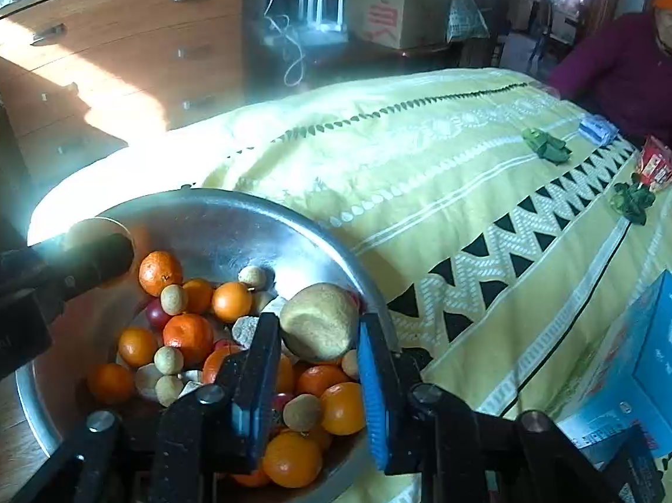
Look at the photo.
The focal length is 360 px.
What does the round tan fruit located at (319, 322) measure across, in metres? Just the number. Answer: 0.025
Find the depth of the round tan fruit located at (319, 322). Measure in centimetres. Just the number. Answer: 11.2
